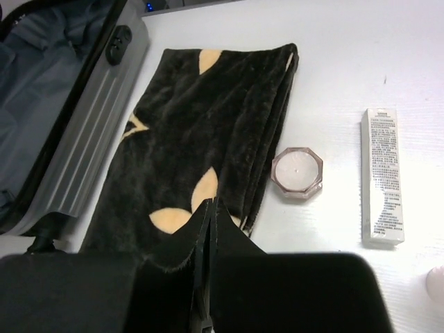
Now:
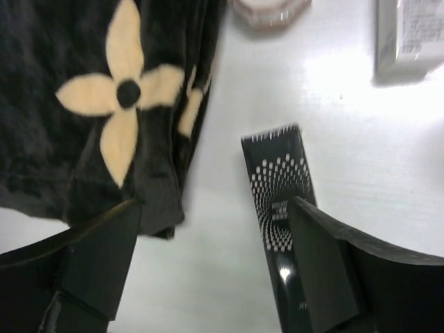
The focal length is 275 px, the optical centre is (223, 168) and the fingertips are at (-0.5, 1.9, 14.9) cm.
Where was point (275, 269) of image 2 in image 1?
out of view
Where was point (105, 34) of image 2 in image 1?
[194, 188]
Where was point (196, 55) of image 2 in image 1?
[248, 209]
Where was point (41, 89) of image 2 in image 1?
[141, 210]
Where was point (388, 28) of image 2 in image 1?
[367, 216]
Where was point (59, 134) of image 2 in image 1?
[145, 242]
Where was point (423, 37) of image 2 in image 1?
[386, 225]
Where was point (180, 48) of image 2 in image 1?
[240, 205]
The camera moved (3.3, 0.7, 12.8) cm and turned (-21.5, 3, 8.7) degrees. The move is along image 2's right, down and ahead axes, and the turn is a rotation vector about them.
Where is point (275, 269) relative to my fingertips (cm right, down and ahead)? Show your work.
Match in image 1: out of view, so can't triangulate
Depth ≈ 19.8 cm
Right of the camera = (x - centre x) * depth / focal length = (275 - 223) * 19.8 / 275 = 3.7 cm
Down from the camera = (y - centre y) * depth / focal length = (269 - 168) * 19.8 / 275 = 7.3 cm
Offset = (right, down, depth) - fingertips = (3.7, 7.3, 19.8) - (-0.5, 1.9, 14.9) = (4.2, 5.4, 4.9) cm
Between the fingers? no
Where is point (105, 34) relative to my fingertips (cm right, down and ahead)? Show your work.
Match in image 1: (194, 188)
Lens distortion: small
Without the rotation = (194, 188) rotated by (21.5, -3, -8.7) degrees = (173, 88)
Parallax in x = 173 - 105 = 68 px
Pixels from centre = 173 - 223 = -50 px
Depth = (focal length * move right - pixels from centre * move ahead) / parallax = (275 * 3.3 - (-50) * 12.8) / 68 = (907.5 - (-640)) / 68 = 1547.5 / 68 = 22.8 cm
Right of the camera ≈ -9.9 cm
Down from the camera ≈ -11.3 cm
Offset = (right, down, depth) - fingertips = (-9.9, -11.3, 22.8) - (-0.5, 1.9, 14.9) = (-9.4, -13.2, 7.9) cm
Between the fingers? no
